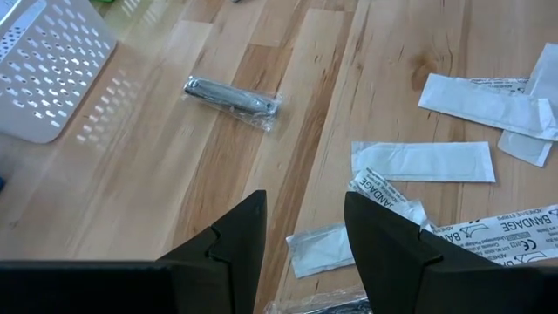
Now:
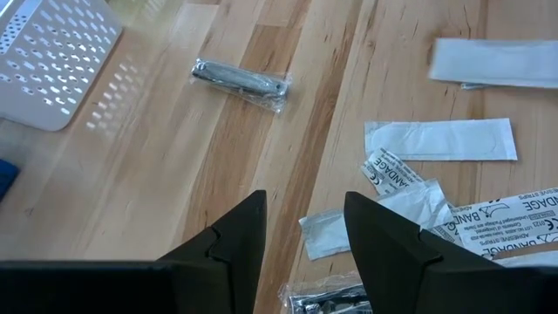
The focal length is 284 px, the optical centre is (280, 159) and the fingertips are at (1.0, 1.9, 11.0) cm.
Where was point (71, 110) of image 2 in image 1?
[62, 123]
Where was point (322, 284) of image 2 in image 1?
[307, 302]
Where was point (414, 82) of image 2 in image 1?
[399, 105]
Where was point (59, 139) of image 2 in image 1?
[48, 151]
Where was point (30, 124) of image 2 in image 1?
[19, 136]
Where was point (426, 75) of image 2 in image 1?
[414, 102]
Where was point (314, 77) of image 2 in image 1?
[303, 96]
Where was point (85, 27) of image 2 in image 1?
[79, 42]
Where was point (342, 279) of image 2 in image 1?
[327, 297]
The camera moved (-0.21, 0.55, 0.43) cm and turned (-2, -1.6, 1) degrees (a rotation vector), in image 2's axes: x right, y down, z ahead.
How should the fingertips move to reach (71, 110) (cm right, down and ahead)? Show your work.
Match in image 1: (62, 123)
Lens distortion: small
Corrected for the turn = (62, 123) rotated by (2, 1.6, -1) degrees = (73, 117)
Shift in y = 117 - 110 = 7 px, too small to triangulate
Depth by eye: about 25.0 cm
Right of the camera: about -18.7 cm
Down from the camera: about -4.4 cm
From the fingertips = (right, down, depth) - fingertips = (-18.7, -4.4, 25.0) - (1.0, 1.9, 11.0) = (-19.7, -6.3, 14.0) cm
Is that point where the fingertips would close? no
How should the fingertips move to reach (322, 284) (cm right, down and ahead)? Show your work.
Match in image 1: (307, 302)
Lens distortion: small
Corrected for the turn = (307, 302) rotated by (2, 1.6, -1) degrees = (317, 290)
Shift in y = 290 - 284 = 6 px, too small to triangulate
Depth by eye: about 17.3 cm
Right of the camera = (x - centre x) * depth / focal length = (322 - 280) * 17.3 / 284 = 2.6 cm
Down from the camera = (y - centre y) * depth / focal length = (284 - 159) * 17.3 / 284 = 7.6 cm
From the fingertips = (right, down, depth) - fingertips = (2.6, 7.6, 17.3) - (1.0, 1.9, 11.0) = (1.6, 5.7, 6.3) cm
Is that point where the fingertips would close? no
